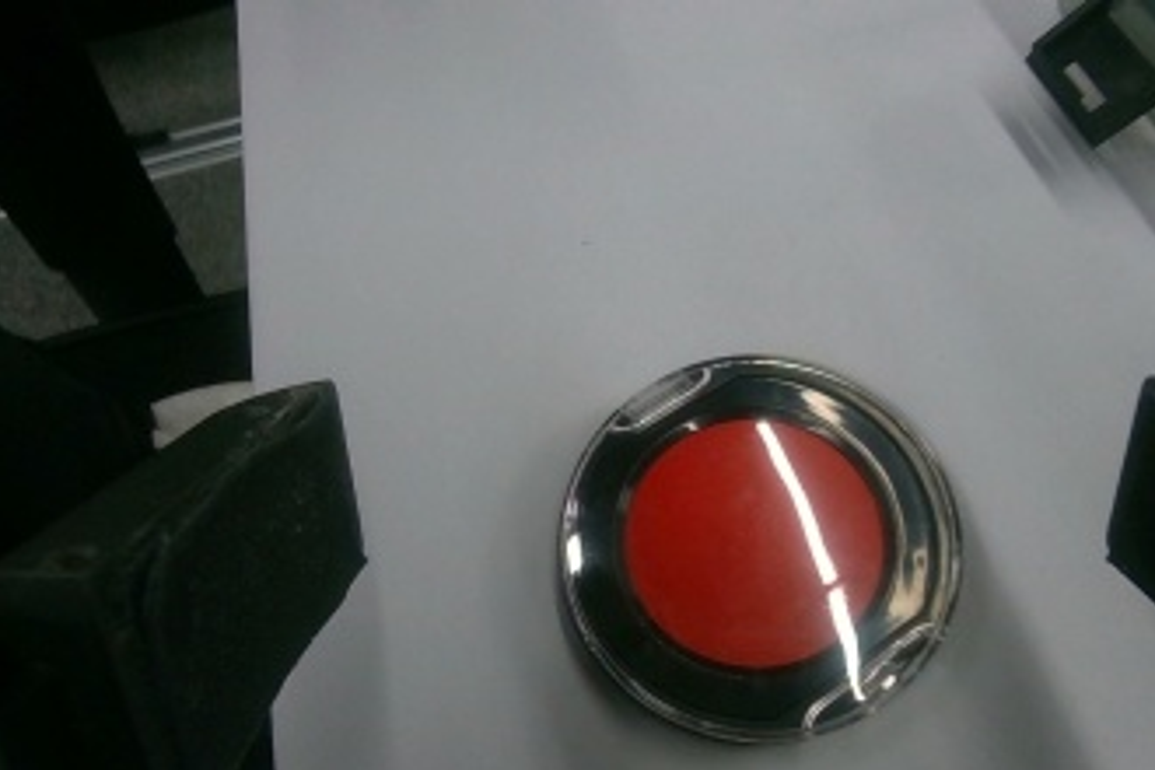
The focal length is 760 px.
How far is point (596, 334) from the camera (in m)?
0.144
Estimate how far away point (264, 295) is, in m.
0.152
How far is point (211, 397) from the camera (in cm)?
25.7
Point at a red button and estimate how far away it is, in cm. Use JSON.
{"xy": [754, 540], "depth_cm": 11.8}
